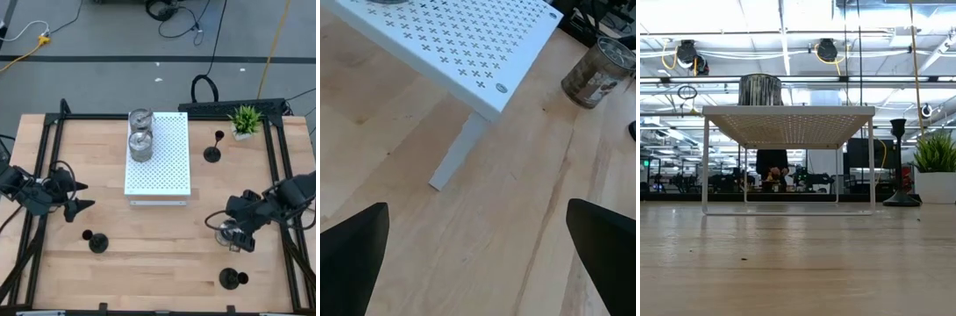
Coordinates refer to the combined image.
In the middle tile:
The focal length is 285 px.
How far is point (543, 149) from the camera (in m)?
0.397
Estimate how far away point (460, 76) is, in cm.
20.0
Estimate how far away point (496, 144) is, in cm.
37.0
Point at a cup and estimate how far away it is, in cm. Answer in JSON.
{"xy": [598, 72], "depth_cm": 44.4}
